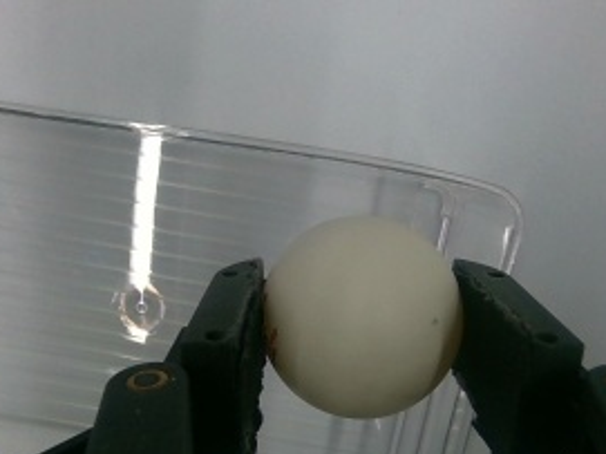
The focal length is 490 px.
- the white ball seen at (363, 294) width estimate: 3.4 centimeters
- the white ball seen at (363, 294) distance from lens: 7.8 centimeters
